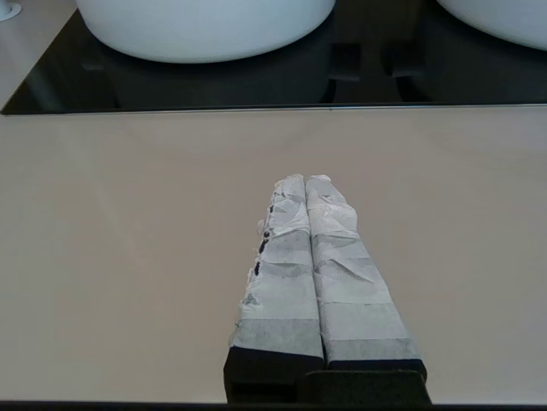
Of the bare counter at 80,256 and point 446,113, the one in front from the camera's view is the bare counter at 80,256.
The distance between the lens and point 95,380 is 211 mm.
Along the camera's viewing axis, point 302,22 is 404 mm out.
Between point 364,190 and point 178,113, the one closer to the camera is point 364,190.
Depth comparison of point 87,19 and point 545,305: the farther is point 87,19.
